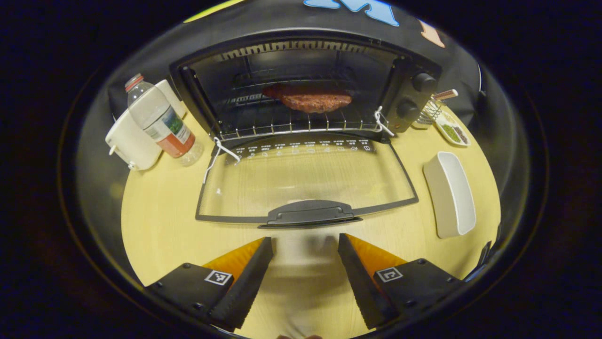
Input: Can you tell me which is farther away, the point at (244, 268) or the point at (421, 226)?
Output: point at (421, 226)
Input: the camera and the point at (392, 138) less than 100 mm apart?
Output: no
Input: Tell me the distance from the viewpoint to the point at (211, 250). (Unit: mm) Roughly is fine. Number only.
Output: 151
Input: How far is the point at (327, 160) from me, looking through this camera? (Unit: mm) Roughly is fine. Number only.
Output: 212
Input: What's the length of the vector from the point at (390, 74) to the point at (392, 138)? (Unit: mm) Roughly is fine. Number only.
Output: 140
